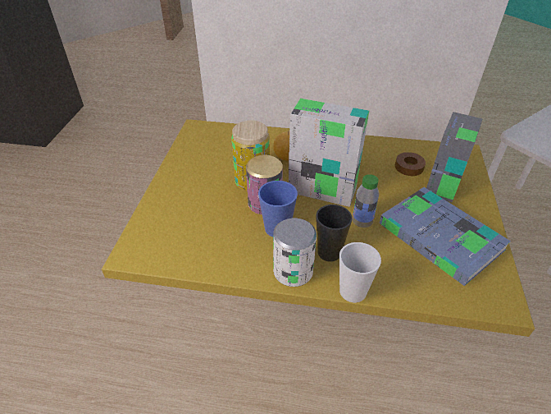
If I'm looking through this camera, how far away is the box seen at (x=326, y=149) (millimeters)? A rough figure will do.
867
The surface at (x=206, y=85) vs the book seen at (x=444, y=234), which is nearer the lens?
book seen at (x=444, y=234)
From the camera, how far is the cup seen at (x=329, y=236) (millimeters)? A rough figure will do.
777
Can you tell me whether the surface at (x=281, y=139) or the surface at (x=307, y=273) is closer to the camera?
surface at (x=307, y=273)
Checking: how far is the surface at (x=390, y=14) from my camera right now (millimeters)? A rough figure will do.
1114
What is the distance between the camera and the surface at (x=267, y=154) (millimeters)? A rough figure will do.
935
